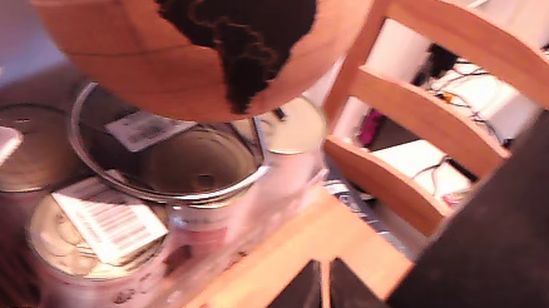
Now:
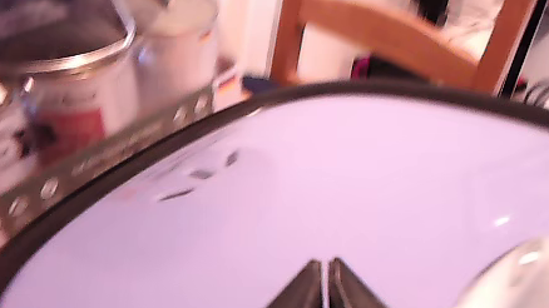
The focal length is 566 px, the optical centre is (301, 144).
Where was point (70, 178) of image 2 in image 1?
[190, 284]
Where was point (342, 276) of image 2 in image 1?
on the gripper
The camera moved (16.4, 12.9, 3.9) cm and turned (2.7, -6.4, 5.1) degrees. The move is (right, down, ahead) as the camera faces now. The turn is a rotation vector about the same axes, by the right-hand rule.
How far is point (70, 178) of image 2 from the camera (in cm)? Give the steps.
Match in image 1: (190, 284)
Lens distortion: small
Without the rotation = (190, 284) rotated by (-2.7, 6.4, -5.1) degrees = (267, 317)
Parallax in x = 267 - 70 = 197 px
Pixels from centre = 267 - 301 = -34 px
Depth = (focal length * move right - pixels from centre * move ahead) / parallax = (566 * 16.4 - (-34) * 3.9) / 197 = (9282.4 - (-132.6)) / 197 = 9415 / 197 = 47.8 cm
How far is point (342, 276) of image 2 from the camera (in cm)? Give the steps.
Match in image 1: it moves with the camera, so can't triangulate
Depth ≈ 11.9 cm
